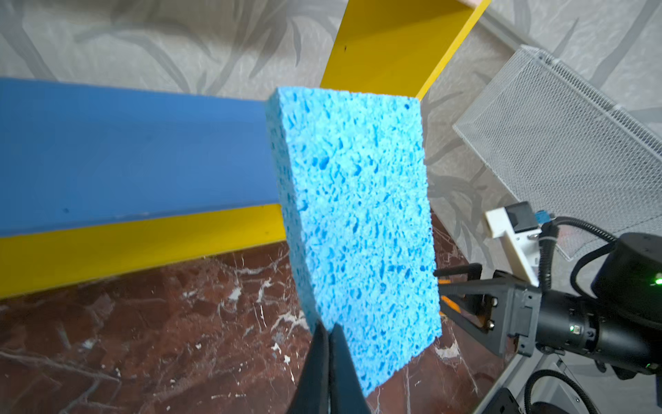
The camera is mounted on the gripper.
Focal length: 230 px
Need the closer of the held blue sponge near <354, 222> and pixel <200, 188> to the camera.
the held blue sponge near <354, 222>
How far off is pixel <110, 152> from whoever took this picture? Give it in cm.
27.5 cm
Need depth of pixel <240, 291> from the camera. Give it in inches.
15.0 in
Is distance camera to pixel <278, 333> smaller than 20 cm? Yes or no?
no
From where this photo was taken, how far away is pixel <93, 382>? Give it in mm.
274 mm
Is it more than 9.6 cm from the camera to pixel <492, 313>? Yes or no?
yes
